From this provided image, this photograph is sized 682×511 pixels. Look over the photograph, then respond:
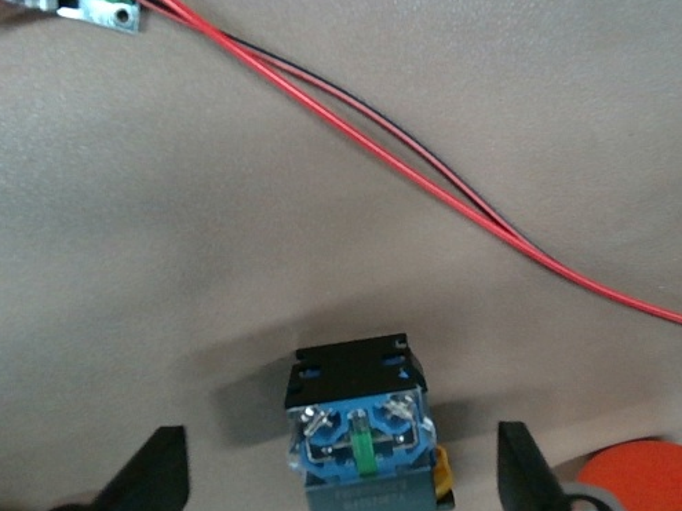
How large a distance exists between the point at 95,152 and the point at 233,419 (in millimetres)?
85

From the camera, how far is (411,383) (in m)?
0.130

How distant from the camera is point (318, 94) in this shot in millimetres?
131

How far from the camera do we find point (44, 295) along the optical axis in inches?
5.91

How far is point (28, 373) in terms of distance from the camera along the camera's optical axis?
0.158 m

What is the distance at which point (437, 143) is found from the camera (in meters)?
0.135

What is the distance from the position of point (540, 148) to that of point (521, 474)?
81 millimetres

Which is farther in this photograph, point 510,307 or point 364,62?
point 510,307

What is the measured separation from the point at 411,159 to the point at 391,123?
0.010 meters

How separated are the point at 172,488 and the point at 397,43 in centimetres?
12.9

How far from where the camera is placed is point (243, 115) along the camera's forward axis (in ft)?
0.437

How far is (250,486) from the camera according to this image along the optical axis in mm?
172

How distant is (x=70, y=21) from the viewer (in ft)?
0.415

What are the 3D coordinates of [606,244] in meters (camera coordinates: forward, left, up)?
(0.143, -0.074, 0.003)

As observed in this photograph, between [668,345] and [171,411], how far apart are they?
14.9 cm

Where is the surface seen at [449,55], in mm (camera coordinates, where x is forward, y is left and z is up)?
(127, -27, 49)

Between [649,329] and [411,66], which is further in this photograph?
[649,329]

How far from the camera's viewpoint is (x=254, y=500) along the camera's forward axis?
6.84 inches

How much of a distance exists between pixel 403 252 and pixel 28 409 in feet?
0.387

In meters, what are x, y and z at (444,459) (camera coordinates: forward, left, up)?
(0.151, -0.029, -0.057)

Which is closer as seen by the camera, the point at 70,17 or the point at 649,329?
the point at 70,17
